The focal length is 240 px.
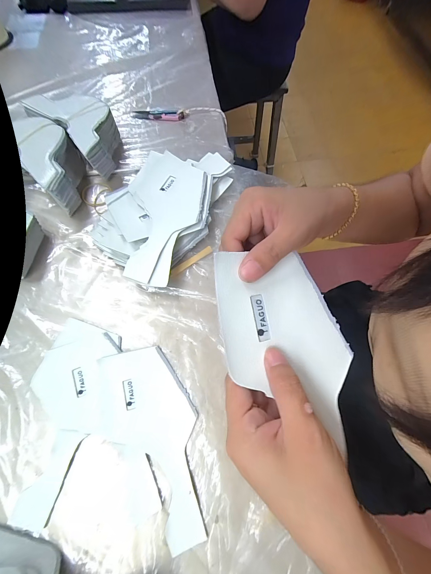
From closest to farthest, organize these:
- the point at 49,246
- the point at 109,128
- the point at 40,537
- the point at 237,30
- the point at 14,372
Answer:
the point at 40,537
the point at 14,372
the point at 49,246
the point at 109,128
the point at 237,30

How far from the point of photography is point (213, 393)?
304mm

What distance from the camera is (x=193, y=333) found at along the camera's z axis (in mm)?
330

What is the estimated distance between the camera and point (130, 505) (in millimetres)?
259

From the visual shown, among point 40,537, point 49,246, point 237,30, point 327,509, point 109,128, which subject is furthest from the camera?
point 237,30

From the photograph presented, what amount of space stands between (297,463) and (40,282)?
0.377 meters

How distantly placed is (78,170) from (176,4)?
22.29 inches

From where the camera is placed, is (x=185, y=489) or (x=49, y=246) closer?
(x=185, y=489)

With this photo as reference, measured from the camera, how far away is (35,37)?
0.574 metres

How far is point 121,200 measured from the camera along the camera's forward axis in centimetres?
36.4

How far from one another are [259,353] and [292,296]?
56 millimetres

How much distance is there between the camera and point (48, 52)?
1.824ft

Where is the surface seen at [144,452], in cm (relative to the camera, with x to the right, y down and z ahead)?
(-8.0, 18.8, 27.4)

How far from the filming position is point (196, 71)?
528mm

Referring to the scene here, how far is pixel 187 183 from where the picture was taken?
387 millimetres

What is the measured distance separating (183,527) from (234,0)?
1.003 metres

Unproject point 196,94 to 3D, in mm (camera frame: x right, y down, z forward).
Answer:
(-39, -391, 493)

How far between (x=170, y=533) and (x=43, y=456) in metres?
0.162

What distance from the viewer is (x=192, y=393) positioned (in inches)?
11.95

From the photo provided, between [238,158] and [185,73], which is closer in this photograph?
[185,73]

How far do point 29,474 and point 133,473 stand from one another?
0.376ft

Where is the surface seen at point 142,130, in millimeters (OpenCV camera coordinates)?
(-138, -296, 459)

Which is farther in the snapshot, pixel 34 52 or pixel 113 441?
pixel 34 52
